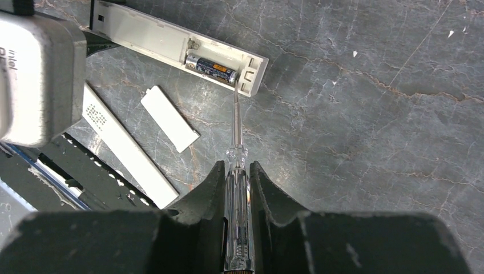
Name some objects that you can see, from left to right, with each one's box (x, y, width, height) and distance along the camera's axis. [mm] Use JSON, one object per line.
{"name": "white plastic device", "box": [0, 11, 87, 136], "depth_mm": 72}
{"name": "white plastic device", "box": [83, 83, 95, 126], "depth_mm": 247}
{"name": "white plastic device", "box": [91, 0, 177, 96], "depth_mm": 189}
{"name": "white plastic device", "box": [141, 86, 58, 67], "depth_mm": 226}
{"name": "black battery", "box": [185, 54, 53, 30], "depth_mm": 183}

